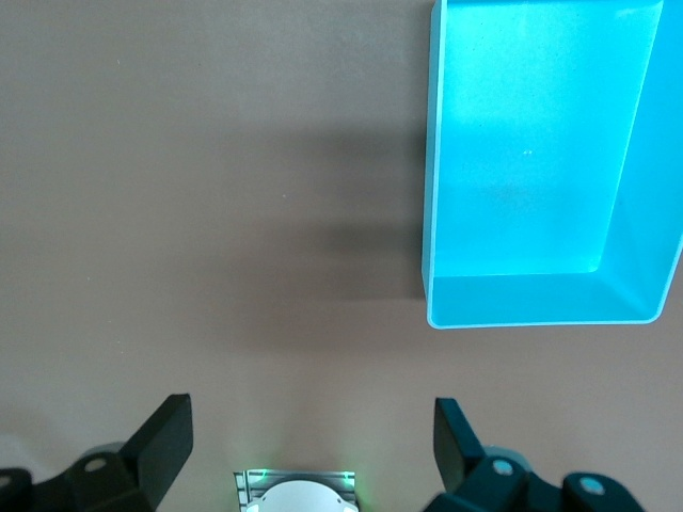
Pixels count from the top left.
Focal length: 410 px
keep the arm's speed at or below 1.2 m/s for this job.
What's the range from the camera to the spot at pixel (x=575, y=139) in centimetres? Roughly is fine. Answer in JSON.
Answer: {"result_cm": 44}
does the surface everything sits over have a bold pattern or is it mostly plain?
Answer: mostly plain, with a few tiny specks
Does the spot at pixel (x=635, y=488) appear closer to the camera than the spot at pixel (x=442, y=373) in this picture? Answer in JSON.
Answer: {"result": false}
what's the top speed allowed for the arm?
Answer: 1.2 m/s
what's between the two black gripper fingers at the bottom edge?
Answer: a white rounded part with a green glow
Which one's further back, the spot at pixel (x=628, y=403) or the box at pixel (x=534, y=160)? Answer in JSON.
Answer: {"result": "spot at pixel (x=628, y=403)"}
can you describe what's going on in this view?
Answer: an empty bright blue bin sits on a plain greyish-brown surface, partly cut off at the upper right. two black gripper fingers reach in from the bottom corners, with a white rounded part and a bit of green glow between them. soft shadows fall on the surface to the left of the bin.
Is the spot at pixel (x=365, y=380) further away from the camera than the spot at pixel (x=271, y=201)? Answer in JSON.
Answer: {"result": true}
